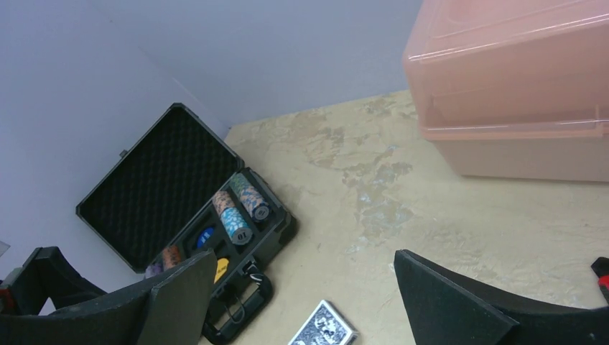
### Which way to the case handle from the tool tip, left or right?
Left.

### how far till the fingertips are even with the case handle
146 millimetres.

### Estimate the straight-line distance from the gripper tips to the blue-backed card deck at 326,330.
305 millimetres.

